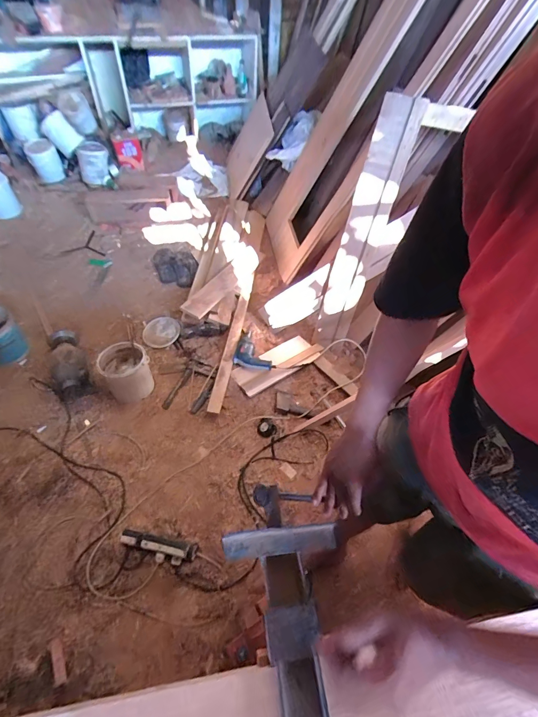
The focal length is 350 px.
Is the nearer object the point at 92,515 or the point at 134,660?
the point at 134,660

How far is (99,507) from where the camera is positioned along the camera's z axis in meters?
1.302

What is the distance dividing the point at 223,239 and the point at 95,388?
49.94 inches

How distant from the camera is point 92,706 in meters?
0.388

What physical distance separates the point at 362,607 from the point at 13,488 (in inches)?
53.25

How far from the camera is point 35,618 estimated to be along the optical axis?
1.109 m

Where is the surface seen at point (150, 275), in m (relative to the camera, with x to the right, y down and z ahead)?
(-0.757, -0.535, 2.238)

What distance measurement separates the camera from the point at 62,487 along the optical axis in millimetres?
1361

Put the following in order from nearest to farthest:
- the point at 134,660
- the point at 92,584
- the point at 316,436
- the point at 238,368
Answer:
the point at 134,660 → the point at 92,584 → the point at 316,436 → the point at 238,368

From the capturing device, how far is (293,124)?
241.5 centimetres

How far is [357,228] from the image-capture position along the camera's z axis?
1484 mm

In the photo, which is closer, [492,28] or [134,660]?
[134,660]

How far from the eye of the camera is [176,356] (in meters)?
1.783

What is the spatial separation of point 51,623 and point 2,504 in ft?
1.608

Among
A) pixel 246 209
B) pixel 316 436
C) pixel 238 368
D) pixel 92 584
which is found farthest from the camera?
pixel 246 209

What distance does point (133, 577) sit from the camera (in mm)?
1184

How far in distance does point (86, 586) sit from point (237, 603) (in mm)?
508

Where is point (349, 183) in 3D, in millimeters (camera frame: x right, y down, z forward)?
(418, -903, 1807)

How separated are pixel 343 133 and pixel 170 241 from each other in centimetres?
134.5

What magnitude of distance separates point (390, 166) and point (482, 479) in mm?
1354

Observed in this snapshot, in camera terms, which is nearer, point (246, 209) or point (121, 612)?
point (121, 612)

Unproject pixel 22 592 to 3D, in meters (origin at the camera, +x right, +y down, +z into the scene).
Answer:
(-0.815, 0.773, 1.154)

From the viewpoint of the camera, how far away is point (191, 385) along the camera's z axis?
1639 millimetres
